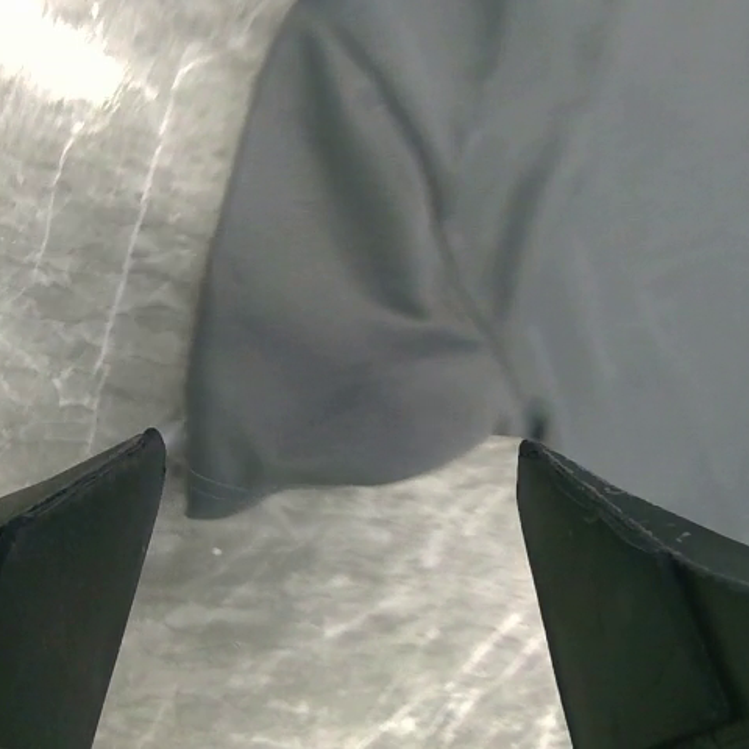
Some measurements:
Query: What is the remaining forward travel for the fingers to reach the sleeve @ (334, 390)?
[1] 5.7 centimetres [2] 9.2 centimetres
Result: 1
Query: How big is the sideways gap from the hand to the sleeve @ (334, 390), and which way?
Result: 0.5 centimetres left
